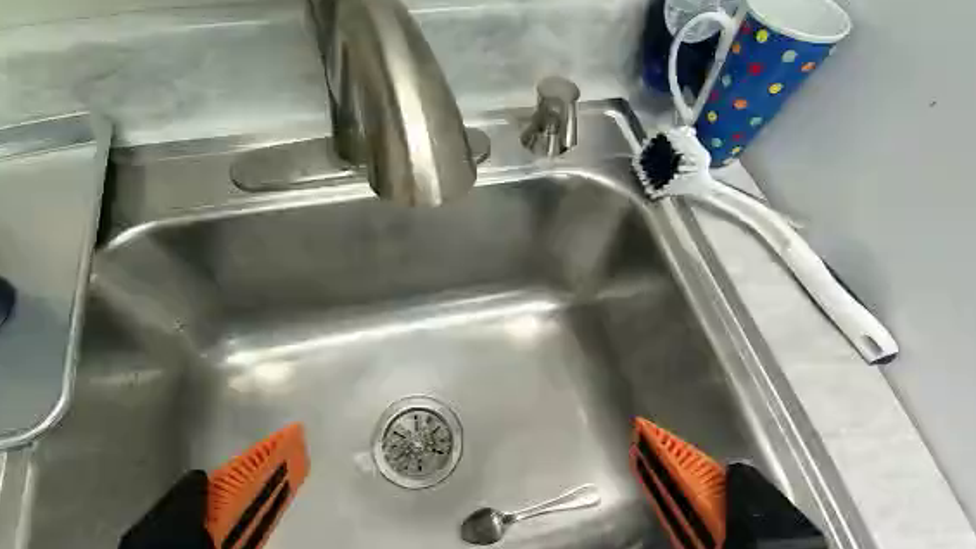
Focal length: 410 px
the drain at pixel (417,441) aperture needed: 11.0 cm
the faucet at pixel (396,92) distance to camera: 17.8 cm
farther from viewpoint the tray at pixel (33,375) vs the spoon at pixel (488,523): the spoon
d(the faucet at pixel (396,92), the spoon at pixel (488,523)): 44.3 cm
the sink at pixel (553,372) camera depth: 55.8 cm
